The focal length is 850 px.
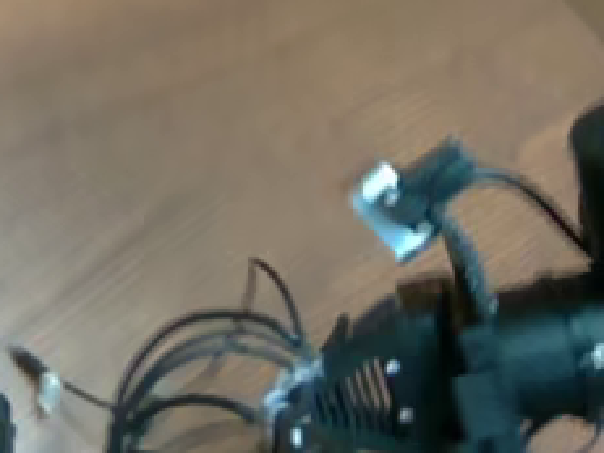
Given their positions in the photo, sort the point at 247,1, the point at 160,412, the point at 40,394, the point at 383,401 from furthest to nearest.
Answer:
the point at 247,1, the point at 160,412, the point at 40,394, the point at 383,401

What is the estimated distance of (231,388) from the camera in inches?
24.17

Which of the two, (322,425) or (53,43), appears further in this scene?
(53,43)

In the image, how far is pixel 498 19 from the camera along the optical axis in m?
0.969

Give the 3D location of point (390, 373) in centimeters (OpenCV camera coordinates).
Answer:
(3.6, 6.3, 39.0)

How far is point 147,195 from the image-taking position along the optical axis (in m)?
0.650

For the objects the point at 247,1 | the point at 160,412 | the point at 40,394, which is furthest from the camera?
the point at 247,1

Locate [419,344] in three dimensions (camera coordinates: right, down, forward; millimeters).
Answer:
(48, 49, 383)

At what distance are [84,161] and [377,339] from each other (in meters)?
0.330

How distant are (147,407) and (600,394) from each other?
295 mm

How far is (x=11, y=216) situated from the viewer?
58.6cm

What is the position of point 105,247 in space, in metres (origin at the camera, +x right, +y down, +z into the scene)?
(-0.144, 0.016, 0.612)

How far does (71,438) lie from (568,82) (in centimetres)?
67.9

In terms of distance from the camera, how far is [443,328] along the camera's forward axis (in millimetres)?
388

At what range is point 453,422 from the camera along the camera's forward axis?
1.265ft

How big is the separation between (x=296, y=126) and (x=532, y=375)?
16.38 inches

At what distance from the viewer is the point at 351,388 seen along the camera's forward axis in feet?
1.306

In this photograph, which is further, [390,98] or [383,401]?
[390,98]

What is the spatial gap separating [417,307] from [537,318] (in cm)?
4.9

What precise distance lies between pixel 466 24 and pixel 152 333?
52.7 centimetres

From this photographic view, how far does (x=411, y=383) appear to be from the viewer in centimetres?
38.8

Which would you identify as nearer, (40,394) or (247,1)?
(40,394)

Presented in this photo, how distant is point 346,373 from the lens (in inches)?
15.60
